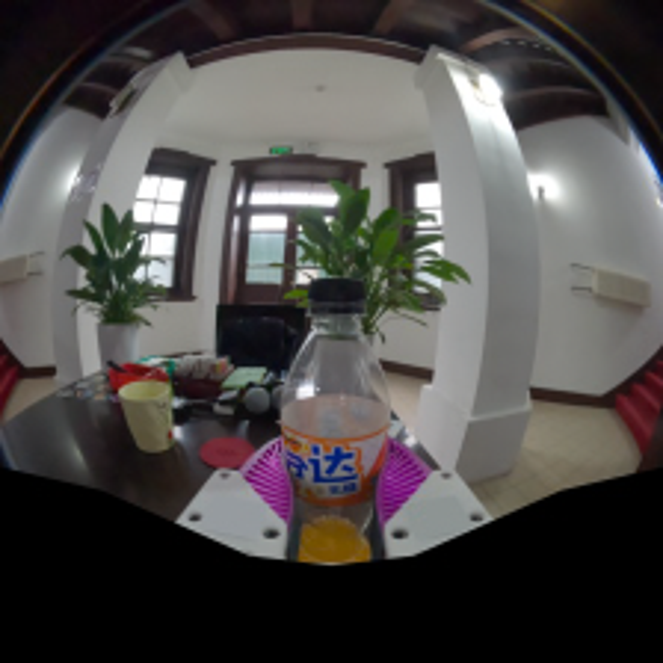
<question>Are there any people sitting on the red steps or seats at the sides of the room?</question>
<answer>No, nobody is there.</answer>
<question>Give the depth of the point at (238, 309) relative to the camera. Measure in m. Roughly is fine.</question>
<answer>1.2 metres.</answer>
<question>Find which of the pale yellow cup located at (146, 415) and the point at (229, 276) lies farther from the camera.</question>
<answer>The point at (229, 276).</answer>
<question>How far does the point at (406, 182) lie from the point of view of this shot? Measure in m. Roughly is fine.</question>
<answer>3.1 metres.</answer>
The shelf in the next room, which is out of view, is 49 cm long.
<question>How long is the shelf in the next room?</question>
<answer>49 cm</answer>
<question>Depth-wise, how much farther is the point at (244, 291) than the point at (312, 238)? Measure in m. Roughly is fine.</question>
<answer>2.9 metres.</answer>
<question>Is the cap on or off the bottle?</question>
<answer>The black cap is on the bottle.</answer>
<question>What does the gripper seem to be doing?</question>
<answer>It seems to be gripping a drink bottle to pick it up or set it down.</answer>
